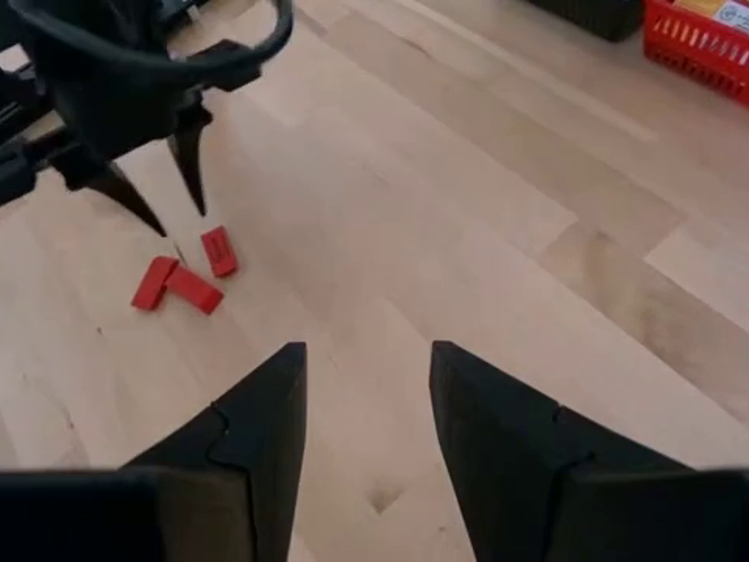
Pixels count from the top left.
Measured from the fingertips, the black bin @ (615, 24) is 43 cm away.
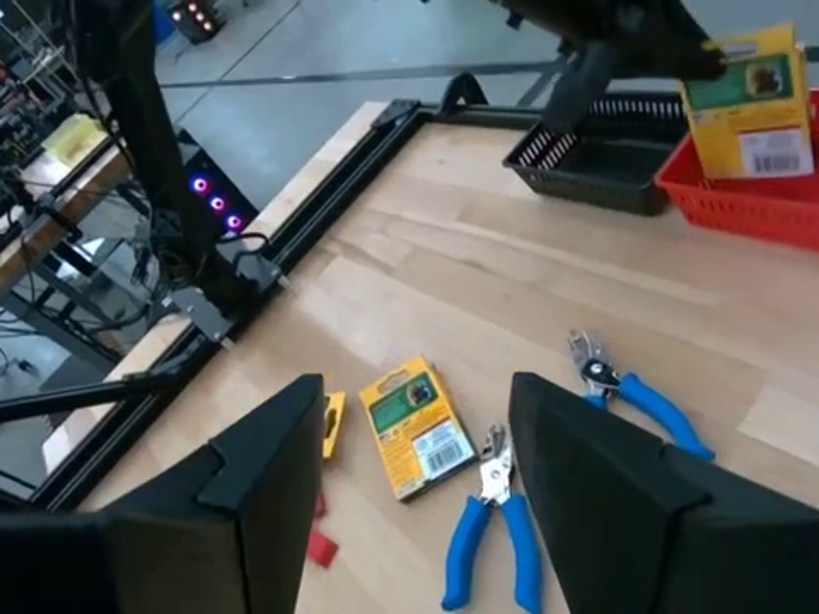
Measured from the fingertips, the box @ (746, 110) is 41 cm away.
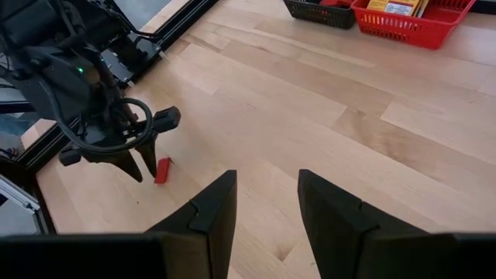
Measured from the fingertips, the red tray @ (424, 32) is 40 cm away.
